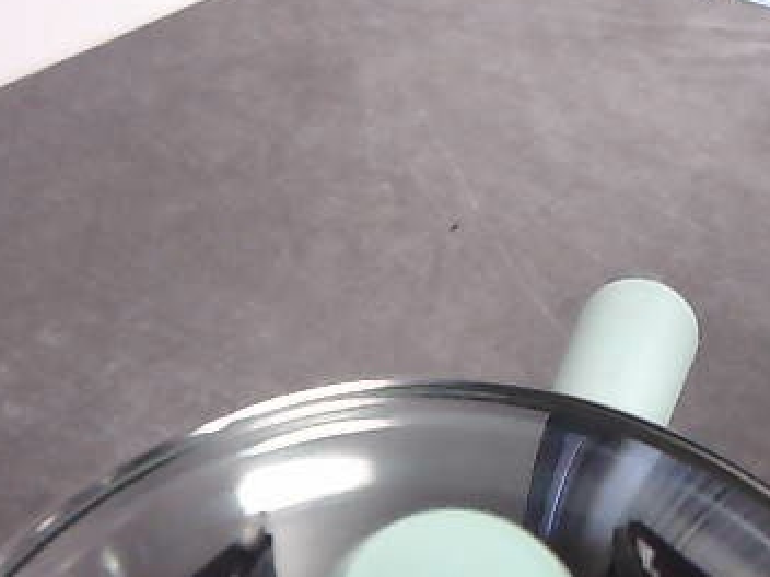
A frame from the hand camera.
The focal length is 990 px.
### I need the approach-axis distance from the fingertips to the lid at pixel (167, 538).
3.2 centimetres.

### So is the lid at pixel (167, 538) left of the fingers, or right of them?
Left.

